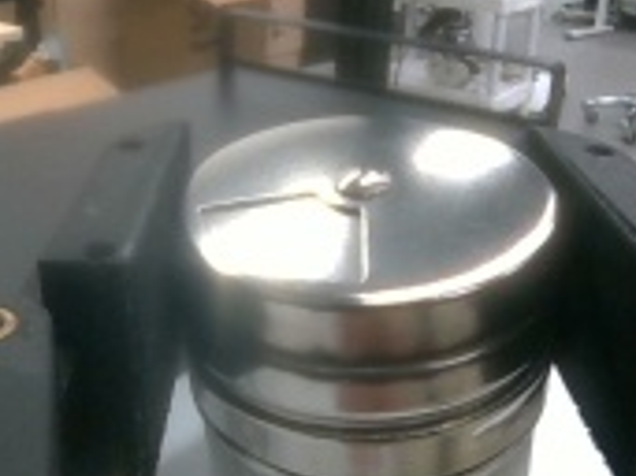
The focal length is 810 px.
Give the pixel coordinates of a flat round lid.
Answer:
(362, 217)

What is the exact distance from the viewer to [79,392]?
0.073m

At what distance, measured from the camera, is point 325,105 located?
0.431 meters

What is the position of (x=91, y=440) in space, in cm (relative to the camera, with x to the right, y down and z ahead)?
(-2.1, 1.8, 7.5)

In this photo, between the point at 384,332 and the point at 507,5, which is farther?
the point at 507,5

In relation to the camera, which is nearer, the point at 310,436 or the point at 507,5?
the point at 310,436

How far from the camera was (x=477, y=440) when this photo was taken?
74 millimetres

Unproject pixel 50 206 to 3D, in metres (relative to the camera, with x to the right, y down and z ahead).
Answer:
(-0.100, -0.012, 0.296)

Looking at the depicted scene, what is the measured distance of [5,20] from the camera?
2.551 metres

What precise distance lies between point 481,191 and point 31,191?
10.22 inches

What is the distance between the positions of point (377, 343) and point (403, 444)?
0.034 feet

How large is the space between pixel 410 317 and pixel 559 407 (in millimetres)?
404

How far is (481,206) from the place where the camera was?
0.078 meters

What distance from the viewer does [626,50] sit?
432.0cm

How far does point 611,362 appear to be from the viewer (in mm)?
80

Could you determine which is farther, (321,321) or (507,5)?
(507,5)

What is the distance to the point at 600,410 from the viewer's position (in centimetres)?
8.4
